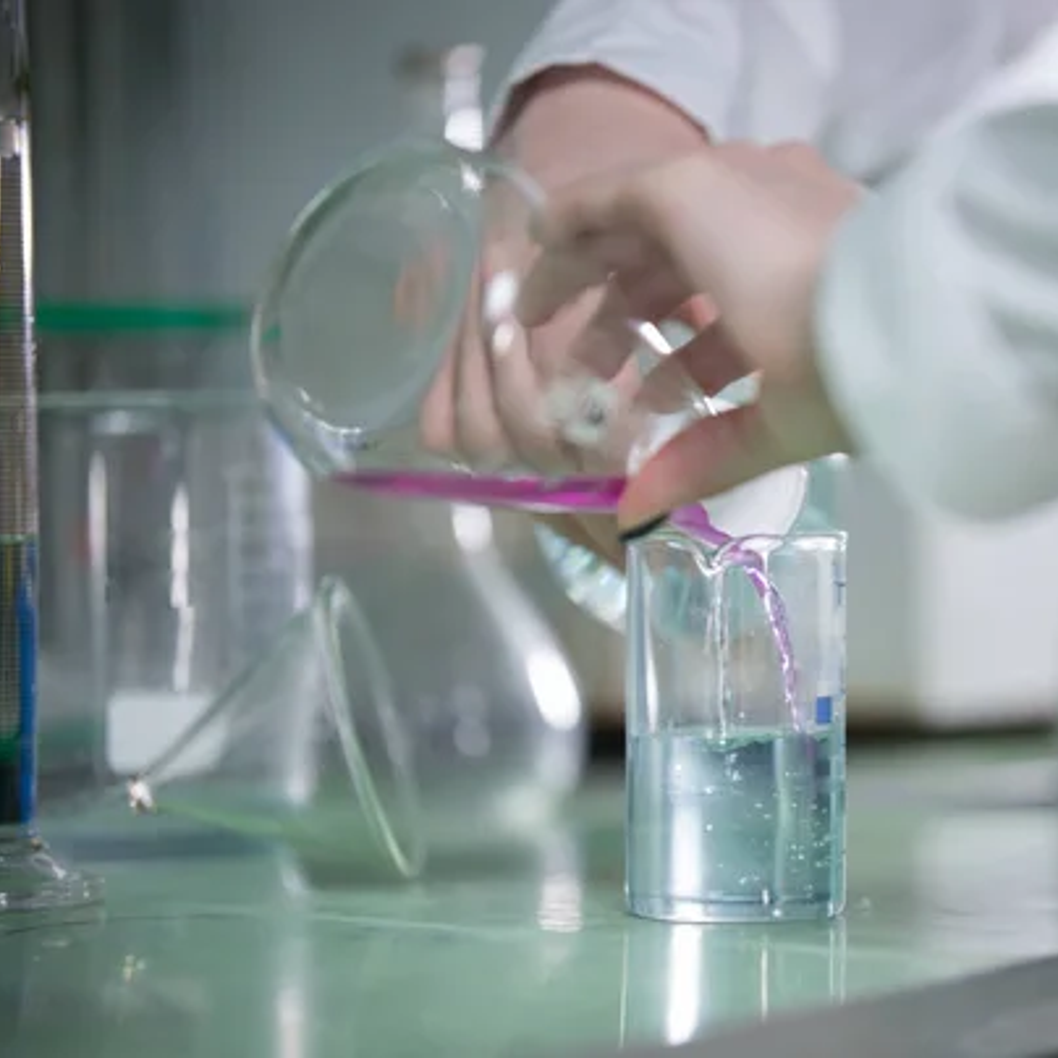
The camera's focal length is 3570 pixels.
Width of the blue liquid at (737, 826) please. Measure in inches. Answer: 2
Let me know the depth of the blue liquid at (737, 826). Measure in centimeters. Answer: 95
